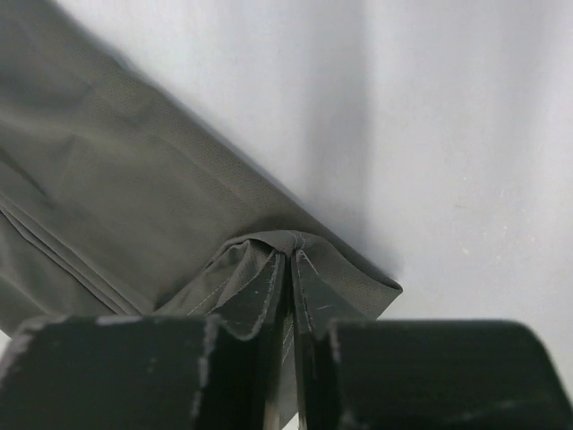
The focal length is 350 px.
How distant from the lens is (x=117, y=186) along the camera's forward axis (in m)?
0.20

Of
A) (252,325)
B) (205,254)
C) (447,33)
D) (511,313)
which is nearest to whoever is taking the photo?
(252,325)

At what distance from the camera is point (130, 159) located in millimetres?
188

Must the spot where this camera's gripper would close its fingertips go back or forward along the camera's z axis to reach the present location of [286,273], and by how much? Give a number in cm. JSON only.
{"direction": "back", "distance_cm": 2.1}

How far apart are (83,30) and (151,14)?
43 mm

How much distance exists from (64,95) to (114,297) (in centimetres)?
11.9

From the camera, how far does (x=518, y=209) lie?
146mm

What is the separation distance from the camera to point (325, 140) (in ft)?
0.53

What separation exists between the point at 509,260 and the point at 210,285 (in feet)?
0.48

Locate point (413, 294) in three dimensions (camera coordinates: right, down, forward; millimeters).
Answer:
(60, 37, 170)

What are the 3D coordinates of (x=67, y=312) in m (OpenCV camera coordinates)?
(-0.144, 0.061, 0.223)

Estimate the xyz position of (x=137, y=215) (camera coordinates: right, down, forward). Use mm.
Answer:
(-87, -1, 198)

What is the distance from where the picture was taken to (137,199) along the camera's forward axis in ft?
0.64

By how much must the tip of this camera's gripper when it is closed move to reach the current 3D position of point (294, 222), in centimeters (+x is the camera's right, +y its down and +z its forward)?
(0.3, -1.4, 2.5)

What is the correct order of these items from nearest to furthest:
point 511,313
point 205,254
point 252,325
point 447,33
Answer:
1. point 252,325
2. point 447,33
3. point 511,313
4. point 205,254

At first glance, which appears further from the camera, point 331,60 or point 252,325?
point 331,60

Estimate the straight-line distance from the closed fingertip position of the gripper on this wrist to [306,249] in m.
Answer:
0.02

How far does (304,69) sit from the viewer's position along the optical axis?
0.512 ft

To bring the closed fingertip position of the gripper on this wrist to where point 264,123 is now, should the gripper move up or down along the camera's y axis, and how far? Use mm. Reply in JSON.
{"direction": "up", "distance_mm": 62}

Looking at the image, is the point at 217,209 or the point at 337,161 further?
the point at 217,209

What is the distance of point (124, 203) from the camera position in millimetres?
198

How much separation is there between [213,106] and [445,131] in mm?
108

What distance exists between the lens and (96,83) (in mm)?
181

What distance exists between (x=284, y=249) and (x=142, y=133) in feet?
0.31

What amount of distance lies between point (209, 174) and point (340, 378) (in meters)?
0.16

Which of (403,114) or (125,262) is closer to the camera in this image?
(403,114)

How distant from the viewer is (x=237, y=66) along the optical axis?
16.4cm
